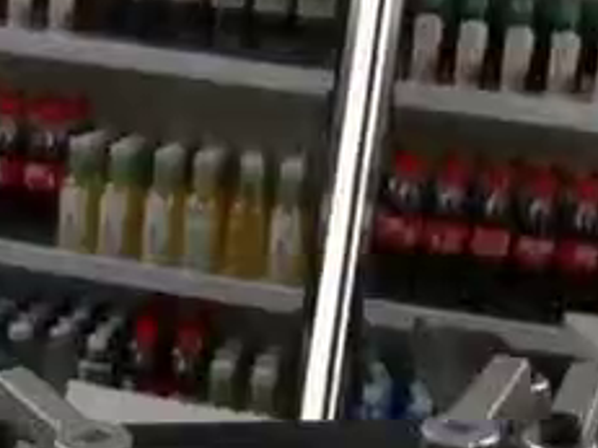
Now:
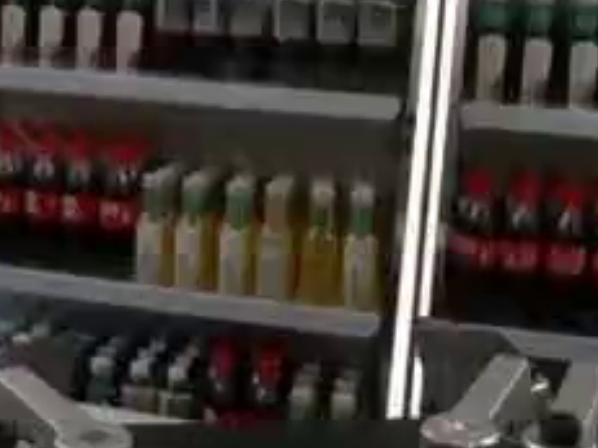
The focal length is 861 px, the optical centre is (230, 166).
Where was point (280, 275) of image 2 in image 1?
[206, 246]
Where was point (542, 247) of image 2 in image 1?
[468, 229]
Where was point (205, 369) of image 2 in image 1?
[126, 338]
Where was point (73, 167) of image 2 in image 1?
out of view
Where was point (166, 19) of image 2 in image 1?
out of view
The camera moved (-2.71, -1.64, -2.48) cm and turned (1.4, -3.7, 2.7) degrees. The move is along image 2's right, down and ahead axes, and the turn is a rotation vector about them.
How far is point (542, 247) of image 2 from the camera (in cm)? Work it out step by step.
Same point in image 1: (468, 229)
Lens distortion: small
With the camera's turn undone = (468, 229) rotated by (-1.4, 3.7, -2.7) degrees = (533, 239)
Shift in x = 533 - 542 = -9 px, too small to triangulate
Depth by eye ≈ 136.7 cm
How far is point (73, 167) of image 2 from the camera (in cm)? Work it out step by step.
Same point in image 1: out of view, so can't triangulate
Depth by eye ≈ 152.1 cm
